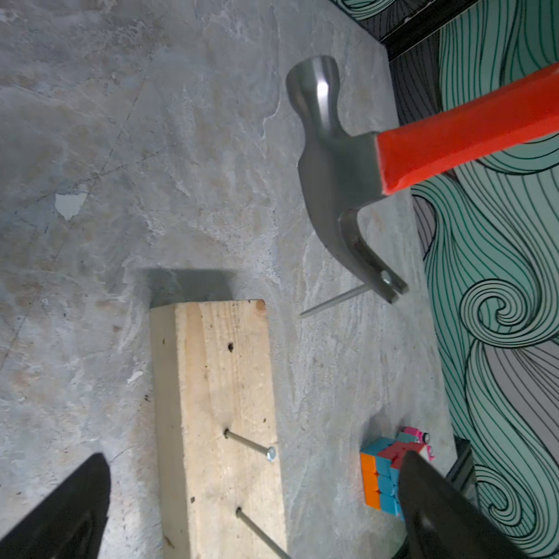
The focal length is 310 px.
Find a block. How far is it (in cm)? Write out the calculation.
Position in the image: (208, 338)
Edges: (156, 433), (275, 427)
Span in pixels = sqrt((275 - 156)^2 + (433 - 427)^2) = 119 px
Real span ≈ 8.3 cm
Depth = focal length * real span / span in pixels = 310 * 8.3 / 119 = 21.6 cm
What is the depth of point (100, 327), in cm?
20.0
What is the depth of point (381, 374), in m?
0.414
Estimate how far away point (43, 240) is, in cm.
18.7
